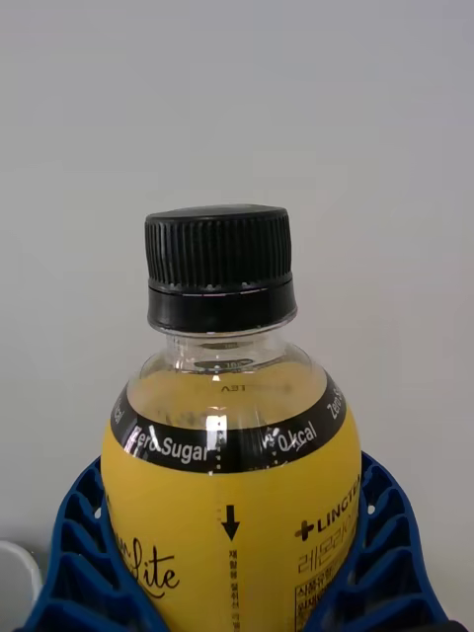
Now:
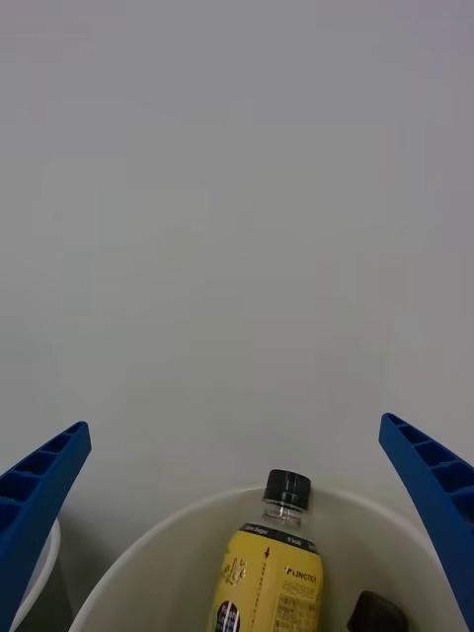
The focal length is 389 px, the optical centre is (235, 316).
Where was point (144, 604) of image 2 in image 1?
out of view
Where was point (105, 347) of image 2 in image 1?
[92, 389]
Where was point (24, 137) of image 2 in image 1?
out of view
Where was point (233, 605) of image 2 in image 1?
out of view
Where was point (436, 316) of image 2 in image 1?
out of view
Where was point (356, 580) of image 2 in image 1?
out of view
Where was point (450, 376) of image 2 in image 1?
out of view
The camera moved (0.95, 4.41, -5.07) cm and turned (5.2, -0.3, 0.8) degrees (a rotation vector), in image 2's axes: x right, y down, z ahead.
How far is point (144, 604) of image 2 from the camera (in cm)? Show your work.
In image 1: out of view, so can't triangulate
Depth by eye ≈ 25.2 cm
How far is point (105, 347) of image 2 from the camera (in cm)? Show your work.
In image 1: (92, 389)
Lens distortion: small
Without the rotation = (92, 389) rotated by (-5.2, 0.3, -0.8) degrees = (93, 428)
Disparity in y = 428 - 347 = 81 px
Pixels from centre = 428 - 316 = 112 px
Depth = (focal length × move down - pixels from centre × move ahead) / disparity = (389 × 4.41 - 112 × (-5.07)) / 81 = (1715.49 - (-567.84)) / 81 = 2283.33 / 81 = 28.2 cm
